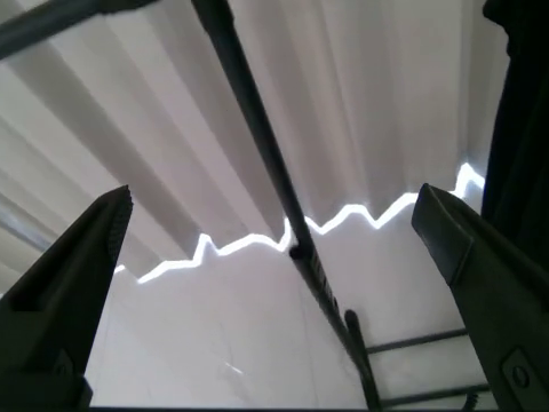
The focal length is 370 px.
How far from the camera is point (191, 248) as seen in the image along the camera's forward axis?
4.673 ft

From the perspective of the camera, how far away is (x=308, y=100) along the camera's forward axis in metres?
0.973

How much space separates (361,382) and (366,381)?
0.045 ft

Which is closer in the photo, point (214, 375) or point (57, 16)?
point (57, 16)

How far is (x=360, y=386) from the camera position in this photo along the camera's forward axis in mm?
1076

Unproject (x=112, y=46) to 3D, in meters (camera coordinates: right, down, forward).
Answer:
(-0.359, -0.354, 0.787)

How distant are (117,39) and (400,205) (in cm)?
100.1

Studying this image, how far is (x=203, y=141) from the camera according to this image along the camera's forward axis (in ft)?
3.379

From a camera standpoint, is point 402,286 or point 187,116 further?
point 402,286

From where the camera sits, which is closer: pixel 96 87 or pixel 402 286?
pixel 96 87

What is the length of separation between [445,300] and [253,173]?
2.274ft

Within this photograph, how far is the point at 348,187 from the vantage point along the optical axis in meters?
1.253

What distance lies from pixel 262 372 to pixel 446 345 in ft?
1.799

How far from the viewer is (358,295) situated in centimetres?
121.9

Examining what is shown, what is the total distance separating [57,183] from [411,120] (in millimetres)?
1053

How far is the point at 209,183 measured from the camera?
3.863 ft

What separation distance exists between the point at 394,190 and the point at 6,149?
1.181 m

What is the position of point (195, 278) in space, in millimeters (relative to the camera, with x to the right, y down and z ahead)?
(-311, 283, 1415)

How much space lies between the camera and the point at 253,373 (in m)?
1.174

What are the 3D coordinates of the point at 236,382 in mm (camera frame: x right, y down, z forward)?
(-124, 567, 1171)

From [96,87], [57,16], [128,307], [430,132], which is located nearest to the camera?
[57,16]

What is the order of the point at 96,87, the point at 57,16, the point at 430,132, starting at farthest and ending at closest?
the point at 430,132 → the point at 96,87 → the point at 57,16

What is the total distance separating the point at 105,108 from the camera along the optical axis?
0.908 meters
